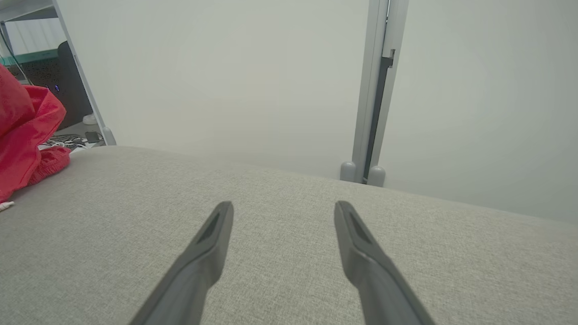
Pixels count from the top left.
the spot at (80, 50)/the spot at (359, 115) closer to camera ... the spot at (359, 115)
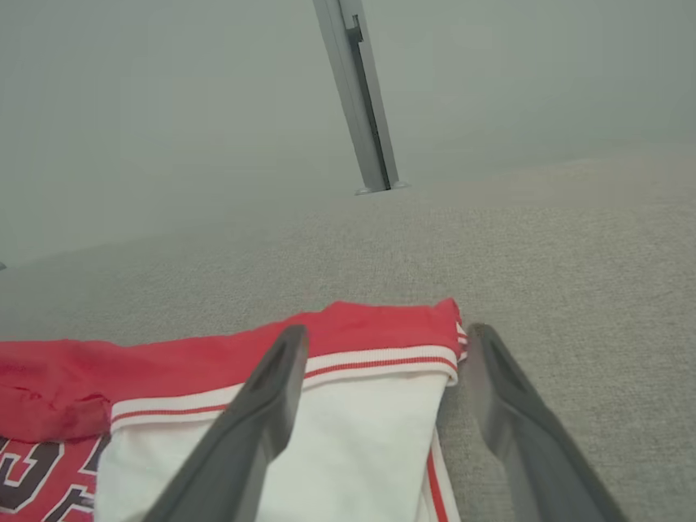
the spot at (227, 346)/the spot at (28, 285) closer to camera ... the spot at (227, 346)
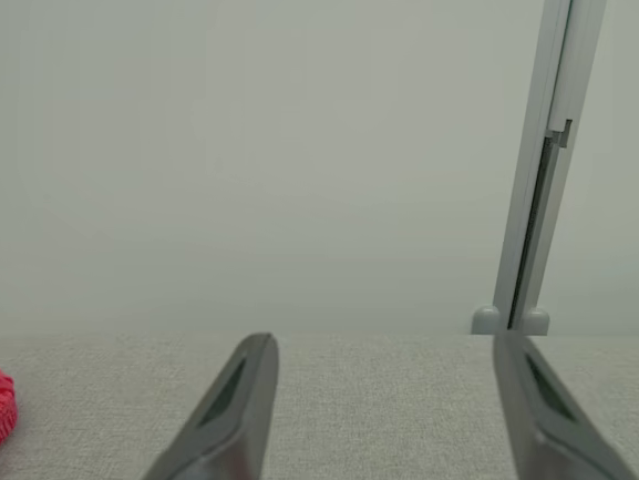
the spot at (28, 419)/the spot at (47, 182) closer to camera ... the spot at (28, 419)
